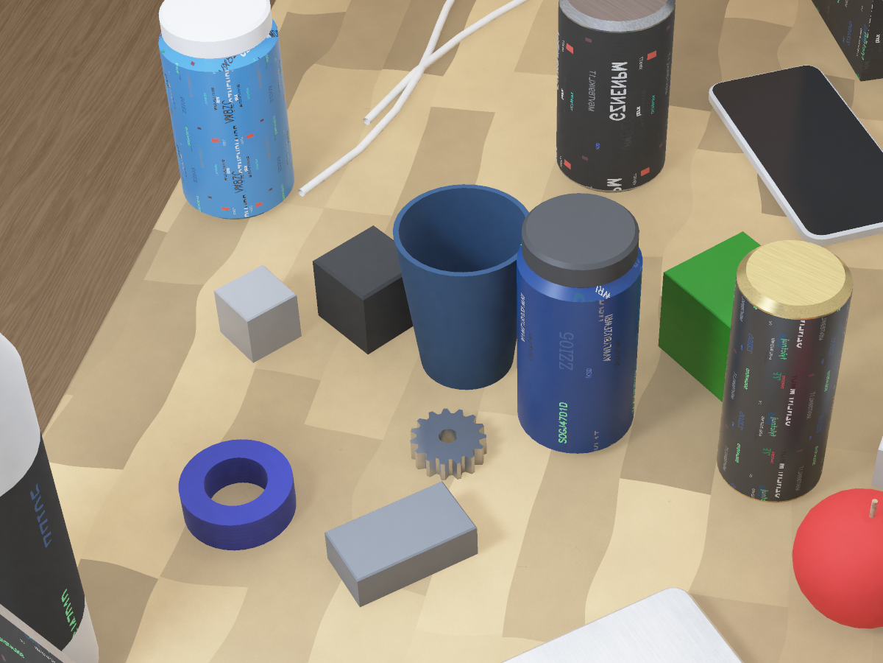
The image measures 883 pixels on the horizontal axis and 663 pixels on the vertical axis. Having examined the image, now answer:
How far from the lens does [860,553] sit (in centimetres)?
81.5

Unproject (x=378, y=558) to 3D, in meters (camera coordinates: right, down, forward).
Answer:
(-0.030, 0.108, 0.866)

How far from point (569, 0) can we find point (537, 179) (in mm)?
124

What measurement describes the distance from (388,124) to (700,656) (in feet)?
1.464

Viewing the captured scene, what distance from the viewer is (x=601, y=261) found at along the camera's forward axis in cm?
84.8

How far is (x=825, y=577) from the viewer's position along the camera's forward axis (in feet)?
2.699

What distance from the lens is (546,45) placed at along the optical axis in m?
1.202

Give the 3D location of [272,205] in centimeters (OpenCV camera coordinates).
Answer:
(-10.0, -7.4, 107.9)

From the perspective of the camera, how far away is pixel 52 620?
31.24 inches

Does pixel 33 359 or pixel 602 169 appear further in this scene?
pixel 33 359

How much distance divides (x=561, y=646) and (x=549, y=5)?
541mm

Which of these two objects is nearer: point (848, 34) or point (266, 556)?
point (266, 556)

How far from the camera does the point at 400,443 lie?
0.947 m

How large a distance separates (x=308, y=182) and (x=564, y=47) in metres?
0.178

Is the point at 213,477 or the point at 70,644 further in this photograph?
the point at 213,477

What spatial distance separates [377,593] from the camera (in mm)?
870

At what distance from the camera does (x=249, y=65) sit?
100.6 cm
